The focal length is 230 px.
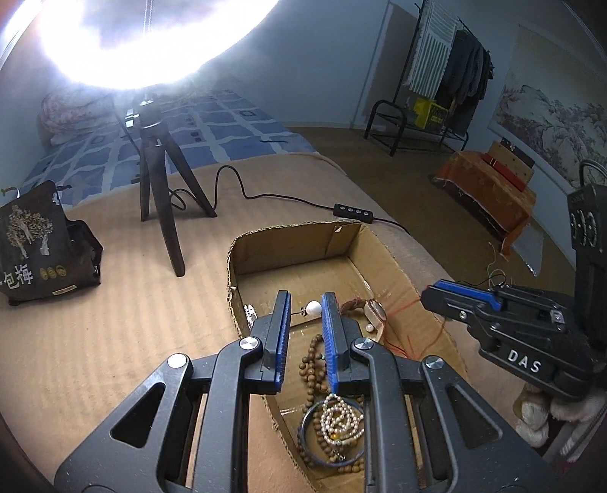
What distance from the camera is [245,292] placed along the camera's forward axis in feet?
0.825

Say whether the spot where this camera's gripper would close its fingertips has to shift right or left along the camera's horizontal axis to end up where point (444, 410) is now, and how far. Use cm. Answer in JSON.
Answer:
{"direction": "right", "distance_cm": 3.9}

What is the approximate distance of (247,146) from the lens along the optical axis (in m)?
0.562

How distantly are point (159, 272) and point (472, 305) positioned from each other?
32.1cm

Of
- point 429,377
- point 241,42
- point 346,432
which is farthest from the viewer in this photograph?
point 241,42

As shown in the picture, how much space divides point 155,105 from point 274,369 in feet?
0.840

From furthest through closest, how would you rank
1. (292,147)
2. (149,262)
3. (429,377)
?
(292,147) → (149,262) → (429,377)

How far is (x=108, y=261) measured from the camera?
0.787 feet

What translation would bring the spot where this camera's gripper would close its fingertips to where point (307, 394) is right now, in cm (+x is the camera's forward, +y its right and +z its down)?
(4.5, 0.3, 10.4)

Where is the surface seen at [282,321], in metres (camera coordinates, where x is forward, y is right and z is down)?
(0.092, -0.009, 0.034)

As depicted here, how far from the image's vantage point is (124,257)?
252 mm

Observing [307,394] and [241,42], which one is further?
[241,42]

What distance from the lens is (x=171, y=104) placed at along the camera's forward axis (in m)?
0.742

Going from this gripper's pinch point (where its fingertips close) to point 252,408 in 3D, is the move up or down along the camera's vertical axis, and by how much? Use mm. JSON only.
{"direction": "down", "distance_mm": 120}

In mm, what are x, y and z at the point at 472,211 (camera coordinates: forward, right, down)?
(1273, 1134, -187)

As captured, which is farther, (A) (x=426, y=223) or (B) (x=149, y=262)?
(A) (x=426, y=223)

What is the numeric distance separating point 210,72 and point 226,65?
109 mm

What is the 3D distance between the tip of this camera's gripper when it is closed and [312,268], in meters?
0.164

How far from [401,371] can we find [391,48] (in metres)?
2.327

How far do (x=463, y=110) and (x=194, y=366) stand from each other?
2601mm

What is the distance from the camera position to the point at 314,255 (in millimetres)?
297

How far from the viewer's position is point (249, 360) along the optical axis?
0.232 ft

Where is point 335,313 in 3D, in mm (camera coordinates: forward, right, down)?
(100, 14, 33)

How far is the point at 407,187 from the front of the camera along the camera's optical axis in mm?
1295

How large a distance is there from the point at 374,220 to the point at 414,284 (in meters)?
0.140

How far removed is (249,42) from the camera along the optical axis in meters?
1.035

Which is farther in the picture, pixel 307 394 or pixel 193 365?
pixel 307 394
